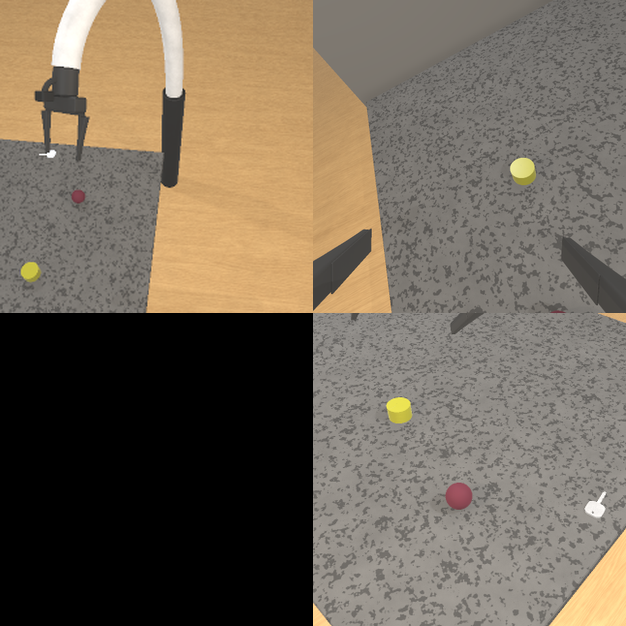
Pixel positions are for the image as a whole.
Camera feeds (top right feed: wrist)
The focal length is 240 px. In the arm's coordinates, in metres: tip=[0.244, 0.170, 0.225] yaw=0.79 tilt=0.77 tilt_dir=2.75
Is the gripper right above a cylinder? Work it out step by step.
Cylinder: pixel (523, 171)
Spot straight below the gripper: (531, 301)
Offset right in the image ≈ 0.012 m (measured parallel to the ground, though from here the point appears left of the landing spot)
Offset up in the image ≈ 0.213 m
Image right, in the arm's axes = (cos(yaw), sin(yaw)) = (cos(0.79), sin(0.79)) = (0.704, 0.710)
Image up, in the arm's axes = (-sin(yaw), cos(yaw)) = (-0.710, 0.704)
Move = offset right × image right + offset up × image up = 0.012 × (0.704, 0.710) + 0.213 × (-0.710, 0.704) = (-0.143, 0.158) m
New position = tip + move = (0.244, 0.170) + (-0.143, 0.158) = (0.101, 0.328) m
Length of the move = √((-0.143)² + 0.158²) = 0.213 m
Lined up (within 0.02 m)? 0.213 ≥ 0.02, so no
